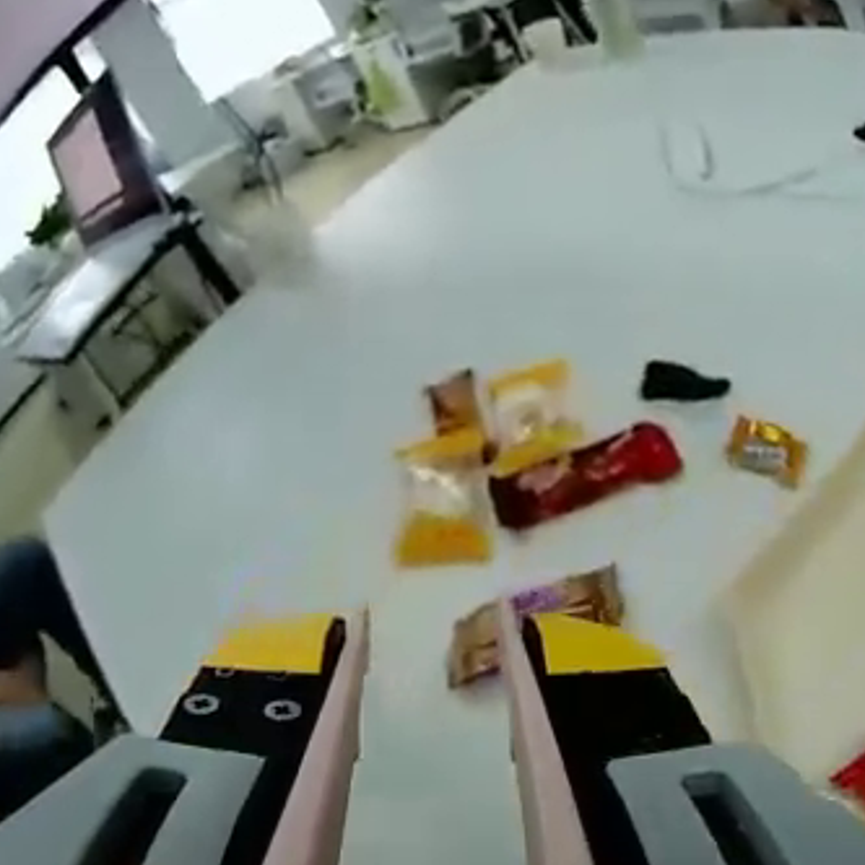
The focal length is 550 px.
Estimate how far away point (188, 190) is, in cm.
186.9
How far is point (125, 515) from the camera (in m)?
0.42
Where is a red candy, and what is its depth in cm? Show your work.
Location: (629, 458)
Endpoints: (493, 507), (672, 444)
Size in the image = sqrt((672 - 493)^2 + (507 - 444)^2) = 190 px
Real size ≈ 9.4 cm
Depth = focal length * real size / size in the image = 550 * 9.4 / 190 = 27.2 cm
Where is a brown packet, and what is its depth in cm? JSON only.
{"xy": [590, 596], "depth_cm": 20.3}
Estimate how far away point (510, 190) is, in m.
0.55
